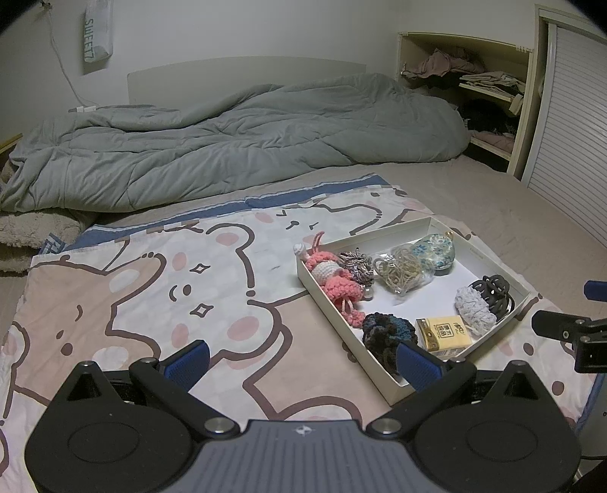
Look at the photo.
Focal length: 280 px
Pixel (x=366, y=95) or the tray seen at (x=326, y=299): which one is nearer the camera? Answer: The tray seen at (x=326, y=299)
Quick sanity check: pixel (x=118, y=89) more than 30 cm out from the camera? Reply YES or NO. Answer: YES
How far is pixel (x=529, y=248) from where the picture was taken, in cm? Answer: Around 57.6 cm
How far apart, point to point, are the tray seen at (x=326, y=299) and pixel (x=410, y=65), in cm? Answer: Around 158.1 cm
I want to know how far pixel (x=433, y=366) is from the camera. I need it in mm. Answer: Around 101 mm
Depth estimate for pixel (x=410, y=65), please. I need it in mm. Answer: Around 1186 mm
